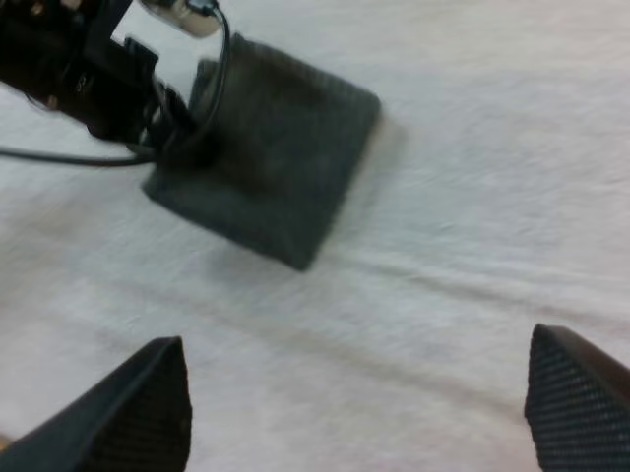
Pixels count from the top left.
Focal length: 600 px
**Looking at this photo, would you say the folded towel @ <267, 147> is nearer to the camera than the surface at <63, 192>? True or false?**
true

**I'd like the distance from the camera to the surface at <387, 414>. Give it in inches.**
approx. 16 in

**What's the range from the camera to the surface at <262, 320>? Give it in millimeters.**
approx. 455 mm

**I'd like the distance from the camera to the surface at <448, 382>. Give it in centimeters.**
approx. 39 cm

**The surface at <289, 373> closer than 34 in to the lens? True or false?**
true

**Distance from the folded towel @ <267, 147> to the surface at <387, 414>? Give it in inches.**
approx. 9 in

